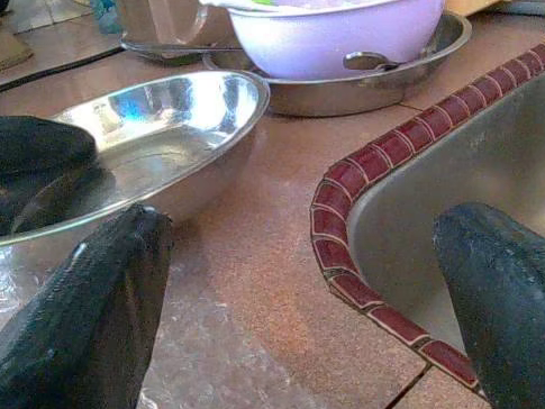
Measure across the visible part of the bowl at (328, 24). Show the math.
Real size ≈ 12.3 cm
Edge pixels: (238, 37), (441, 9)
Apparent size = √((441 - 238)² + (37 - 9)²) = 205 px
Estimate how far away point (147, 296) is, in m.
0.085
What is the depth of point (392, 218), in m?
0.246
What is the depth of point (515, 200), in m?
0.350
